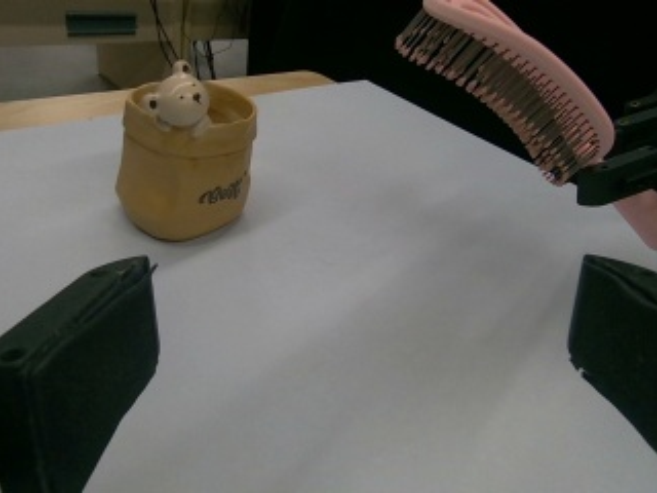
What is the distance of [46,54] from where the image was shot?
1.941 meters

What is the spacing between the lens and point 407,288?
0.979ft

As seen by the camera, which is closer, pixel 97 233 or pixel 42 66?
pixel 97 233

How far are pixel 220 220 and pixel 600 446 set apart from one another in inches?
9.80

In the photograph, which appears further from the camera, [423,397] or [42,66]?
[42,66]

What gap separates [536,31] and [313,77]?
0.704 m

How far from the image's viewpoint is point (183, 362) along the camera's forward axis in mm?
213

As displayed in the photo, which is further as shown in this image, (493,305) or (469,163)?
(469,163)

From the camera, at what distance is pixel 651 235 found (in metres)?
0.276

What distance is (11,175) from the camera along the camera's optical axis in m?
0.293

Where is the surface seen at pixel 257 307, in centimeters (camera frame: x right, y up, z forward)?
(-4.0, -3.5, 25.3)

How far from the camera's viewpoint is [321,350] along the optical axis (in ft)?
0.784

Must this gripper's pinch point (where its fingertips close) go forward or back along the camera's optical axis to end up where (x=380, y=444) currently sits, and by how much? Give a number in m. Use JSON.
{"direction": "forward", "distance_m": 0.091}

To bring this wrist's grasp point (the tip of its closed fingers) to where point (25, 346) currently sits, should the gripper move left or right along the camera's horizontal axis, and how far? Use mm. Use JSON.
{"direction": "left", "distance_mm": 48}

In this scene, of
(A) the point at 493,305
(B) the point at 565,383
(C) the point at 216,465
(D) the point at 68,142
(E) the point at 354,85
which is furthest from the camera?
(E) the point at 354,85

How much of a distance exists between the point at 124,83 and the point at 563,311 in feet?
6.352

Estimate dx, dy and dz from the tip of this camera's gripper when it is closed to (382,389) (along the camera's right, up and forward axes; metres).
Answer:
(0.021, -0.066, 0.115)

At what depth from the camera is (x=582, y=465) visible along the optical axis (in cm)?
22.2

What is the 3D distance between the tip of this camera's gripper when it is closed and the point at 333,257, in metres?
0.192

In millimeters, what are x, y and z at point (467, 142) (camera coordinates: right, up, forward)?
(166, 125, 540)

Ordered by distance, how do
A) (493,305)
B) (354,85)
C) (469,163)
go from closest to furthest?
(493,305) → (469,163) → (354,85)

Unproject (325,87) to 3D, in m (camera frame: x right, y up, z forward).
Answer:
(-0.004, 0.210, 0.587)

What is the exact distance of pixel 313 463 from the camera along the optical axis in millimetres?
190

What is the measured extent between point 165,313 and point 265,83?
45.3 cm

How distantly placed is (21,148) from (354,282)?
0.860 feet

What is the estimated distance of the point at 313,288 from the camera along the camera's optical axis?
276 mm

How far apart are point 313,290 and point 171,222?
0.095 meters
